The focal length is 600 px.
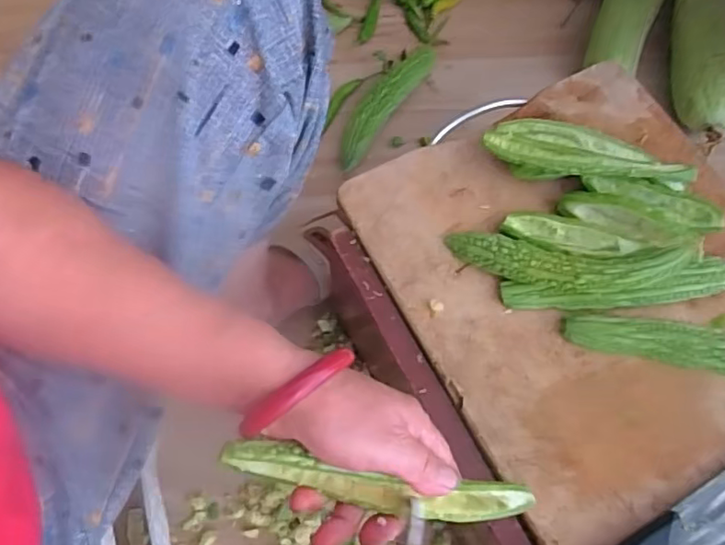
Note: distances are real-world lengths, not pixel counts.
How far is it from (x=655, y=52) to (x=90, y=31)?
777mm

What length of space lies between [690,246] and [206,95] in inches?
14.24

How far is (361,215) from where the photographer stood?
0.494 meters

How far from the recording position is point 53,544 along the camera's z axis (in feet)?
0.999

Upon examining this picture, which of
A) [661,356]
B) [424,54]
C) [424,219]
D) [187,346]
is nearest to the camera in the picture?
[187,346]

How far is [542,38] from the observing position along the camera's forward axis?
0.861 m

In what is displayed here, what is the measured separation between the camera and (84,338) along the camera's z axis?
310 millimetres

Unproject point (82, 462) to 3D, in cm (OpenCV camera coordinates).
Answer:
(-17.4, 11.8, 37.1)

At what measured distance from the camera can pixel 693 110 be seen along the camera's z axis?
751mm

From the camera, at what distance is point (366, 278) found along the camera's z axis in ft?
1.589

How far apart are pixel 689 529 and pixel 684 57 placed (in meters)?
0.629

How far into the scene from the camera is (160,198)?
1.138 ft

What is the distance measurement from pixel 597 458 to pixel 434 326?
0.480 ft

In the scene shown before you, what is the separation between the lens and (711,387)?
434 millimetres

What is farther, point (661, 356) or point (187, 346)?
point (661, 356)

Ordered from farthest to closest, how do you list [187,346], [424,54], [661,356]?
1. [424,54]
2. [661,356]
3. [187,346]

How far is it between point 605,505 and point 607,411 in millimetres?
65

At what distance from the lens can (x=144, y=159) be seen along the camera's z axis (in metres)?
0.336

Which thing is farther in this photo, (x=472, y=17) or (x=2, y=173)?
(x=472, y=17)

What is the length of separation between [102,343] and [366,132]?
1.722 ft

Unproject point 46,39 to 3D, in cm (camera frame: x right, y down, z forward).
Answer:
(-17.3, -12.8, 32.8)

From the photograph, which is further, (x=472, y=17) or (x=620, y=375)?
(x=472, y=17)

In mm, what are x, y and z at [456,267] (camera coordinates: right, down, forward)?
(75, -4, 475)
